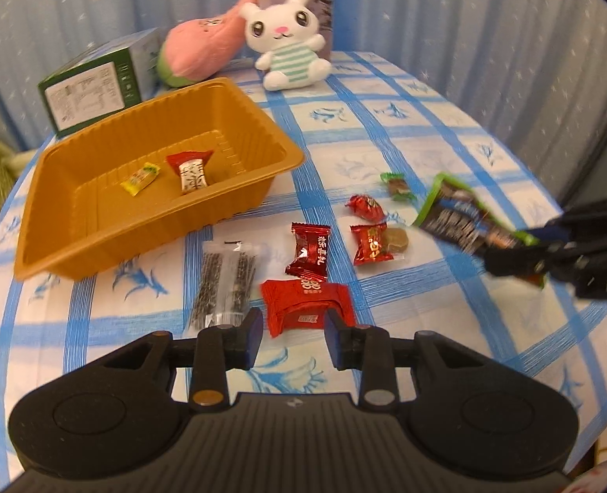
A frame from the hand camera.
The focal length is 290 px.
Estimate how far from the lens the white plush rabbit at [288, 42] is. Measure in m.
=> 0.385 m.
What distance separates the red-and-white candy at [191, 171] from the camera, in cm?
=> 26.0 cm.
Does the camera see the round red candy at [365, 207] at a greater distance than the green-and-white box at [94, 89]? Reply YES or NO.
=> NO.
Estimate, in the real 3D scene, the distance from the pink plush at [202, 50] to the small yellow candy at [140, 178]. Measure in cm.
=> 29.6 cm.
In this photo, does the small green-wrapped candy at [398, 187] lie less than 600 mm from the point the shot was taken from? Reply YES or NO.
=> YES.
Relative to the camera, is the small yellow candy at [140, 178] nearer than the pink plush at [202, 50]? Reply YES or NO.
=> YES.
